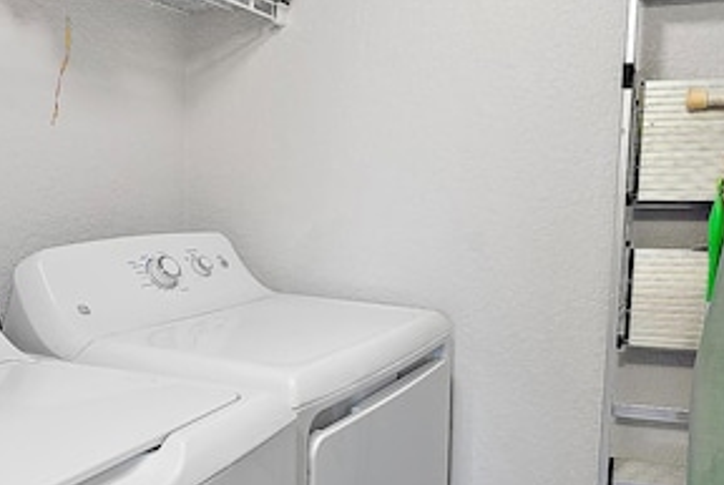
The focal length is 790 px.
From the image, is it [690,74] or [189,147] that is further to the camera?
[189,147]

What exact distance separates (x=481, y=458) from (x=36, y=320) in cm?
115

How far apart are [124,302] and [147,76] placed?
2.65 ft

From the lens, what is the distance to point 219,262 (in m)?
2.03

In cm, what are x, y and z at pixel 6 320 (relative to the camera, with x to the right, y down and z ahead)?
(-69, 15, 158)

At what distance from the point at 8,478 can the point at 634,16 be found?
1537mm

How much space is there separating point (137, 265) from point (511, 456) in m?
1.05

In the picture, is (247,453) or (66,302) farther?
(66,302)

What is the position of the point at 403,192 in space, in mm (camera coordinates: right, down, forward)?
(114, -137, 2112)

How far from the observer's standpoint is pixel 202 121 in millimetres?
2345

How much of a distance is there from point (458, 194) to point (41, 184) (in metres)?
1.01

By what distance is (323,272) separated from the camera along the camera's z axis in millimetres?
2216

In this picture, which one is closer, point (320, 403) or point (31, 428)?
point (31, 428)

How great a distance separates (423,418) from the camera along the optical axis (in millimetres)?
1768

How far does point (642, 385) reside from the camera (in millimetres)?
1899

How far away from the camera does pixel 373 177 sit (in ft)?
7.04

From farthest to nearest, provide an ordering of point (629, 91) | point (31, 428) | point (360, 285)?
point (360, 285), point (629, 91), point (31, 428)

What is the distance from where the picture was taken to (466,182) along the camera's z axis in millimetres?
2036

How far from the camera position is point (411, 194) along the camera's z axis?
2.10 meters

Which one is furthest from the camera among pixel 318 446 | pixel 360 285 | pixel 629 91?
pixel 360 285

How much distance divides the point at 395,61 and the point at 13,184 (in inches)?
38.9

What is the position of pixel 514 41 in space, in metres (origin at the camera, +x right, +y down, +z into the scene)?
(0.39, -0.51, 1.97)

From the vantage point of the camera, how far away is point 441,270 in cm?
208
